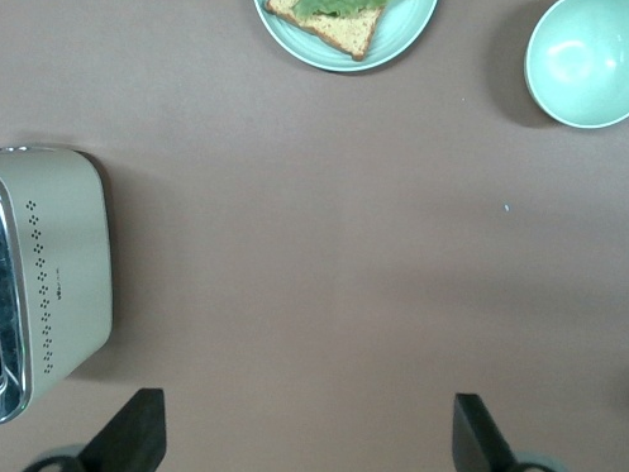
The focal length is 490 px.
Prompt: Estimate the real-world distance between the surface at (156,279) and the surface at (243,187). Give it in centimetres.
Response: Best guess: 15.8 centimeters.

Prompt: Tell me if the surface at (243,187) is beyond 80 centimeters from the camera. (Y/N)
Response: N

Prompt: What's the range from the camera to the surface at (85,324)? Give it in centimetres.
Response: About 54.6 centimeters.

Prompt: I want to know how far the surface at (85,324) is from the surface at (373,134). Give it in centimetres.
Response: Somewhere around 38.1 centimeters.

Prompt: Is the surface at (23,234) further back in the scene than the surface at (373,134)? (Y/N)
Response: N

